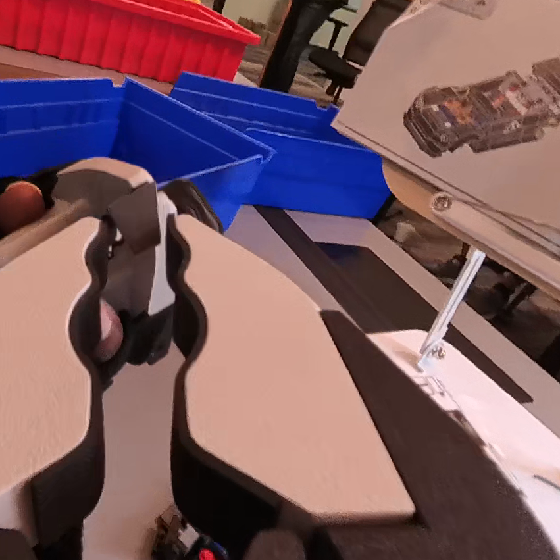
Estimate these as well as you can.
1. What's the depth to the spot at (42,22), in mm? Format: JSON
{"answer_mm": 670}
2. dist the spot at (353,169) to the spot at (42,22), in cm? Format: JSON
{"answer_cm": 47.3}
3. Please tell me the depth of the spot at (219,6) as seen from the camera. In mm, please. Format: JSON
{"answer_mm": 4061}
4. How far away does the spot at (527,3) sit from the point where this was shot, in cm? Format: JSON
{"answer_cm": 37.9}
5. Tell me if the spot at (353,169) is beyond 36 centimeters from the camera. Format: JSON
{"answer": true}
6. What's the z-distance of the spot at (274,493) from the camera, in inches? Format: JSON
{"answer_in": 2.7}
